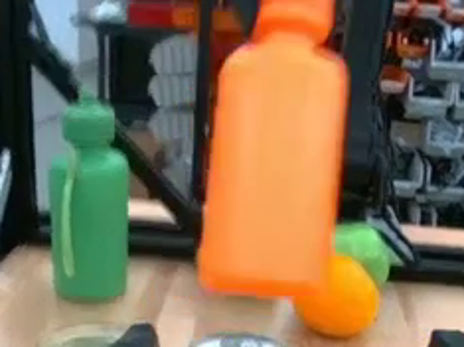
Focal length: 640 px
Input: If you stood in front of the camera facing into its lens, which hand would be on the side of the cap seen at (87, 119): right or left?
Output: right
Input: After swapping the round orange fruit seen at (336, 310) with the cap seen at (87, 119), is the cap seen at (87, 119) on the left or right side of the round orange fruit seen at (336, 310), as seen by the camera?
Output: right
Input: Looking from the camera, should the label 'the round orange fruit seen at (336, 310) is on the left of the green bottle seen at (91, 168)' be rejected?
Output: yes
Input: Treated as a south-up map, would the round orange fruit seen at (336, 310) lie to the north of the cap seen at (87, 119)?
Output: yes
Input: With y measured downward from the top of the image, whose center has the higher y number, the cap seen at (87, 119) or the round orange fruit seen at (336, 310)?
Output: the round orange fruit
